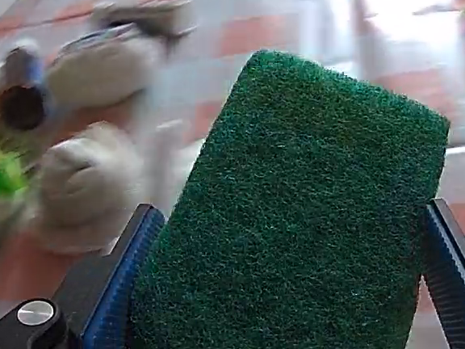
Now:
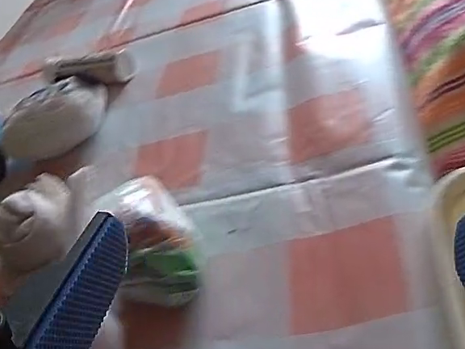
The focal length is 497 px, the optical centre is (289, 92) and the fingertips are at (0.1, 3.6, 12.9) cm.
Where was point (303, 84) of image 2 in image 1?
[377, 59]
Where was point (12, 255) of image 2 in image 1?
[58, 207]
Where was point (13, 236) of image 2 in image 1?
[63, 187]
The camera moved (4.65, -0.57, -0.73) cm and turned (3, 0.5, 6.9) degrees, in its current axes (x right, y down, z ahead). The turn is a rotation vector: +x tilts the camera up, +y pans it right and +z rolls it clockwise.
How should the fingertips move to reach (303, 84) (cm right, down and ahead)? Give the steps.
Same point in image 1: (377, 59)
Lens distortion: small
With the camera's turn undone = (377, 59) rotated by (-3, -0.5, -6.9) degrees = (369, 75)
Disparity in x = 369 − 303 = 66 px
Pixels from centre = 369 − 289 = 80 px
Depth = (focal length × move right − pixels from centre × move ahead) / disparity = (497 × 4.65 − 80 × (-0.73)) / 66 = (2311.05 − (-58.4)) / 66 = 2369.45 / 66 = 35.9 cm
Right of the camera = (x − centre x) × depth / focal length = (303 − 289) × 35.9 / 497 = 1.0 cm
Down from the camera = (y − centre y) × depth / focal length = (84 − 92) × 35.9 / 497 = -0.6 cm
From the fingertips = (right, down, depth) − fingertips = (1.0, -0.6, 35.9) − (0.1, 3.6, 12.9) = (0.9, -4.2, 23.0) cm
Between the fingers? no
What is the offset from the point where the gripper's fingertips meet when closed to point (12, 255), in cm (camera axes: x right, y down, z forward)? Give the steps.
Same point in image 1: (58, 207)
Lens distortion: too large to triangulate
Estimated depth ≈ 25.5 cm
Right of the camera ≈ -16.7 cm
Down from the camera ≈ 9.9 cm
From the fingertips = (right, down, depth) − fingertips = (-16.7, 9.9, 25.5) − (0.1, 3.6, 12.9) = (-16.8, 6.3, 12.6) cm
Between the fingers? no
